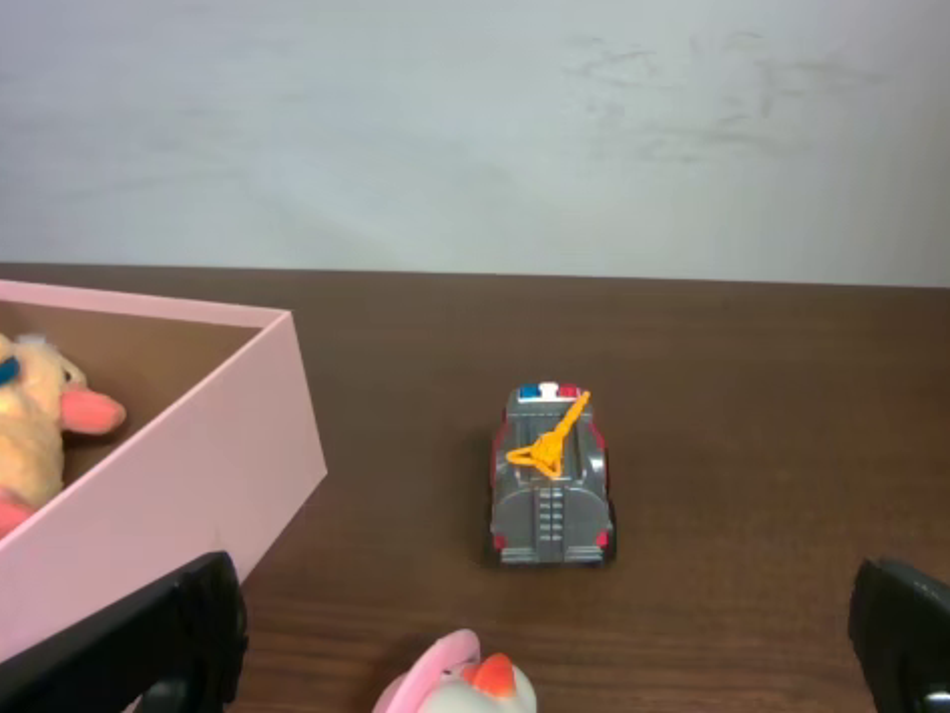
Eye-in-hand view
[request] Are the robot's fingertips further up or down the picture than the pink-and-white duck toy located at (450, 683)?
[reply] up
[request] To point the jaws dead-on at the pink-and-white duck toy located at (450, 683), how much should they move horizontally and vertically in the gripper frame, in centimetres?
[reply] left 3.6, down 12.5
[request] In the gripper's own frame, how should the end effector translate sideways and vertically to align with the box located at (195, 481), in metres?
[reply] left 0.143, down 0.083
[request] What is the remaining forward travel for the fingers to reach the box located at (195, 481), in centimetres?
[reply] 13.9
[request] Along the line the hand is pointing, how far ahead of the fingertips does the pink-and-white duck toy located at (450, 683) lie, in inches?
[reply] 3.2
